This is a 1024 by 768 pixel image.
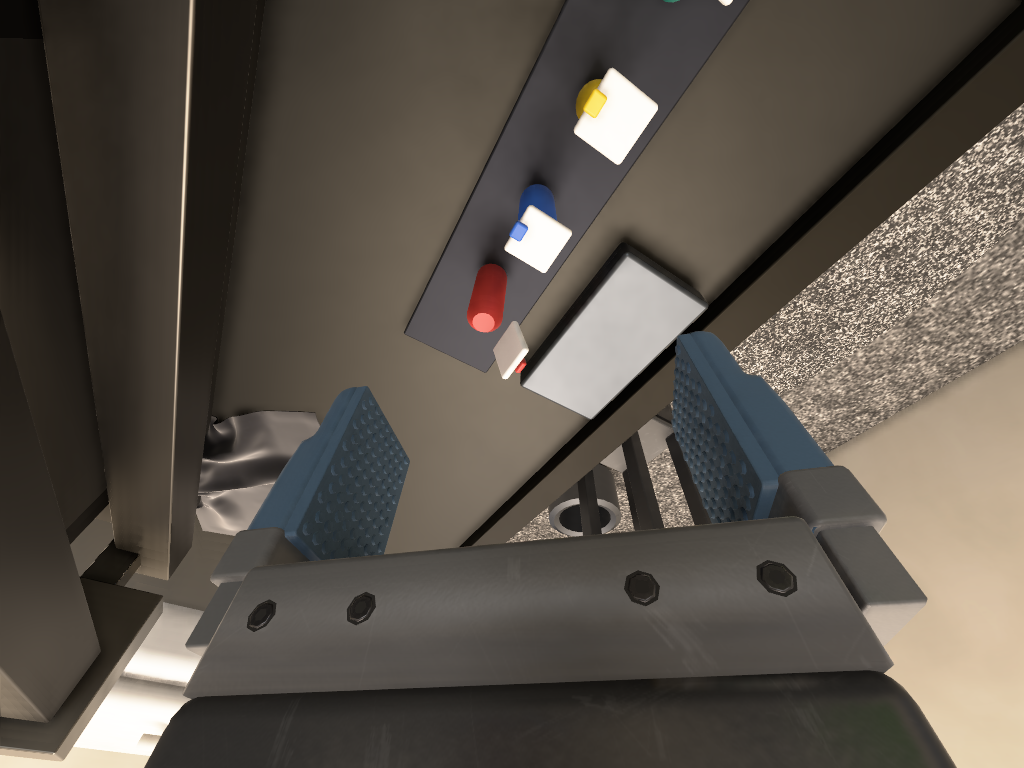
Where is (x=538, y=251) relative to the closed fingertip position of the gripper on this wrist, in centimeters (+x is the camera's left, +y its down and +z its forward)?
(-1.2, -8.7, 10.5)

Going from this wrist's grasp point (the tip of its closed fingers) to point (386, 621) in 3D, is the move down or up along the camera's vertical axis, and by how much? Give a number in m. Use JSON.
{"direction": "down", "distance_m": 0.029}

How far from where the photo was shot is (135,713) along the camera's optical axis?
2.551ft

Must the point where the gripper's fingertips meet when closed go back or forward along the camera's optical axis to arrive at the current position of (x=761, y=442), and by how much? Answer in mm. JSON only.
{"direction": "back", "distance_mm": 53}

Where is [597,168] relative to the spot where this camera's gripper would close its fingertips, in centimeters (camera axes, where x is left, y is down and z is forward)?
(-5.6, -16.0, 14.9)

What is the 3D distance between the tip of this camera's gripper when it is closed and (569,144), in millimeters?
224

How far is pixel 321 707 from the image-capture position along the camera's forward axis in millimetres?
53

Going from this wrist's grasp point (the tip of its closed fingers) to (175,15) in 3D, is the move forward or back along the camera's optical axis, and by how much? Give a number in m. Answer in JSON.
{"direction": "forward", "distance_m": 0.039}

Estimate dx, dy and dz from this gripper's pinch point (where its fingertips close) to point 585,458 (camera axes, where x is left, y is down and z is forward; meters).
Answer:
(-0.082, 0.080, 0.333)

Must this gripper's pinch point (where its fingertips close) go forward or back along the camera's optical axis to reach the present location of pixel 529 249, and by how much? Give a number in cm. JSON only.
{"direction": "forward", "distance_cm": 10.5}

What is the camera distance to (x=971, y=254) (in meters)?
1.017

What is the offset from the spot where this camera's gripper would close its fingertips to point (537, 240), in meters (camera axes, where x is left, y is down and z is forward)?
(-0.011, -0.092, 0.101)

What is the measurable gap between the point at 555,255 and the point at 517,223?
0.099ft

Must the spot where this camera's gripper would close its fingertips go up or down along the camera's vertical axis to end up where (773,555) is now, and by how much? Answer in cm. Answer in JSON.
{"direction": "down", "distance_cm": 1.7}

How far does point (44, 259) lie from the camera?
0.820 feet

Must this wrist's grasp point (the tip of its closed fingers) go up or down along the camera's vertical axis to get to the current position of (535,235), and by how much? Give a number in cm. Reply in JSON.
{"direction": "up", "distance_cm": 9.4}

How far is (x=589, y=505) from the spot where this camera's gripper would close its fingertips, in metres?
0.666

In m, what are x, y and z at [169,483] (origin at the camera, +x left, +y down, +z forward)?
(0.340, 0.099, 0.393)

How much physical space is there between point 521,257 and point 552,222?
0.089ft
